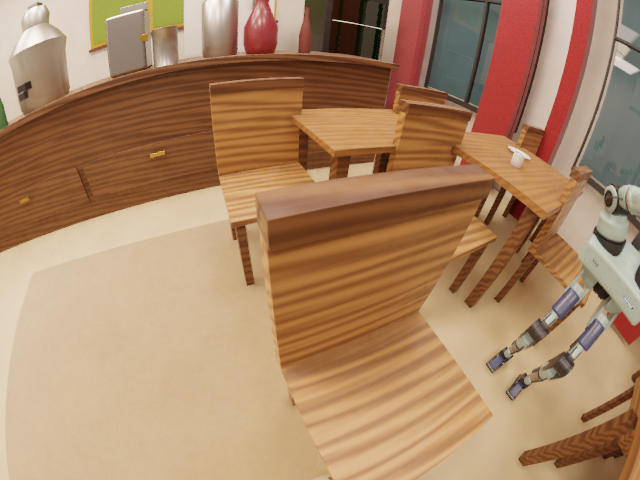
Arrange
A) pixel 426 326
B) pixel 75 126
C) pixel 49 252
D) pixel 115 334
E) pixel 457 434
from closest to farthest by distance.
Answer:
1. pixel 457 434
2. pixel 426 326
3. pixel 115 334
4. pixel 75 126
5. pixel 49 252

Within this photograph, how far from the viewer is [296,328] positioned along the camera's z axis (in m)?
0.49

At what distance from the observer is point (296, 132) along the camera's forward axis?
1319 mm

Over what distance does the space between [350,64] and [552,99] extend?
202.6 centimetres

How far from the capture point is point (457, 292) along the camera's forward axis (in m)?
1.42

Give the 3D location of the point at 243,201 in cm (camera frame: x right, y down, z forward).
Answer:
(-34.4, -17.3, 113.4)

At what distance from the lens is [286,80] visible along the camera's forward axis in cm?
109.1

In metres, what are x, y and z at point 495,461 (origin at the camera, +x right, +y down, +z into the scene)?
(0.789, 0.996, 0.676)

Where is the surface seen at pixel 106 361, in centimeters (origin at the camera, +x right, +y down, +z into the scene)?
(-105.0, 59.7, 88.1)

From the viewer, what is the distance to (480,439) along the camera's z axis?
774 millimetres

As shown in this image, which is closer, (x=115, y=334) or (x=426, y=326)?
(x=426, y=326)

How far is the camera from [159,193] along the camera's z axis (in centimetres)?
184.4

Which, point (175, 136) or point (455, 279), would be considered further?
point (175, 136)

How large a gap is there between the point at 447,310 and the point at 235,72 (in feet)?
6.78

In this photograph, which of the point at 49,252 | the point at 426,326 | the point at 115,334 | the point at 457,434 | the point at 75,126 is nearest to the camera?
the point at 457,434

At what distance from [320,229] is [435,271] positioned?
424 millimetres

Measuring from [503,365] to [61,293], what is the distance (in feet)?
8.83

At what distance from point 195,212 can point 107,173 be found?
0.82 metres

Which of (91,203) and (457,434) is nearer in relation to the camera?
(457,434)

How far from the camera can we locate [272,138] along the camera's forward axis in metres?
1.28

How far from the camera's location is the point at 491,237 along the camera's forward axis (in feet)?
3.61

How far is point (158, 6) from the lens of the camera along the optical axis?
2.10 meters

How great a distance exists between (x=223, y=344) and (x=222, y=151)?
939 millimetres
